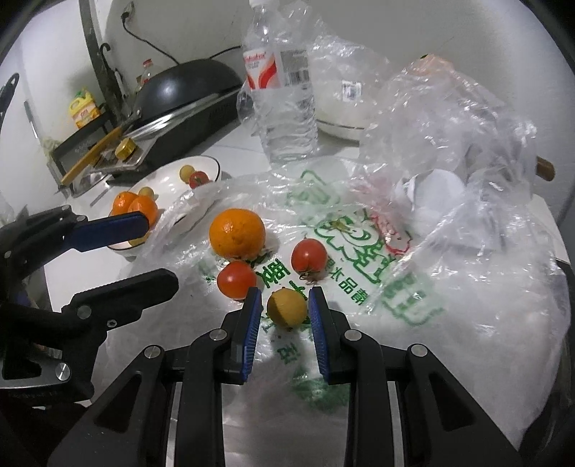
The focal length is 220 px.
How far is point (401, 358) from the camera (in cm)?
6.6
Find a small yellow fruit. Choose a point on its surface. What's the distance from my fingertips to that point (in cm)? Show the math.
Where the fingertips would meet: pixel (286, 295), depth: about 12.9 cm
Small yellow fruit: pixel (288, 307), depth: about 13.0 cm
Forward = object depth - fingertip depth = 13.0 - 12.9 = 0.1 cm
Right of the fingertips: about 0.1 cm
Down from the fingertips: about 0.8 cm
Total distance = sqrt(forward^2 + right^2 + down^2) = sqrt(0.1^2 + 0.1^2 + 0.8^2) = 0.8 cm
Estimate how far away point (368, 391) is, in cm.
5.0
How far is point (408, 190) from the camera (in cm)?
12.7
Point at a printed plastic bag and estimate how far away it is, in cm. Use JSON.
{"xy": [359, 259], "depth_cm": 16.6}
